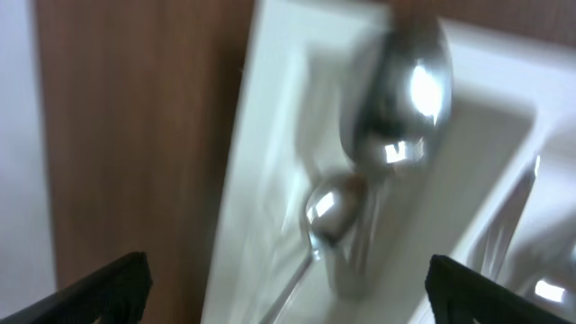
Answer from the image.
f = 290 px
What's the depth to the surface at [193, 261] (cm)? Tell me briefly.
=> Relative to the camera, the surface at [193, 261] sits at a depth of 25.8 cm.
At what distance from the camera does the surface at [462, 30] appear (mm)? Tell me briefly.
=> Looking through the camera, the surface at [462, 30] is about 146 mm away.
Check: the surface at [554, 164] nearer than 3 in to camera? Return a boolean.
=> false
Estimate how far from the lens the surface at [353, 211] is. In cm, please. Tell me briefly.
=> From the viewpoint of this photo, the surface at [353, 211] is 19.3 cm away.
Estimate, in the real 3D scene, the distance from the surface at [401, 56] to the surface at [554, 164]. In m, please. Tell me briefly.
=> The Euclidean distance from the surface at [401, 56] to the surface at [554, 164] measures 0.114 m.
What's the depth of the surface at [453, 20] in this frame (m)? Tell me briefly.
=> The z-distance from the camera to the surface at [453, 20] is 0.145 m.
